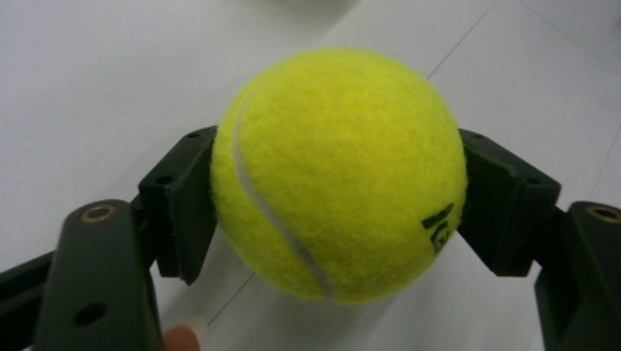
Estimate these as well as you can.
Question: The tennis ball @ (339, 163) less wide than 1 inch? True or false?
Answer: false

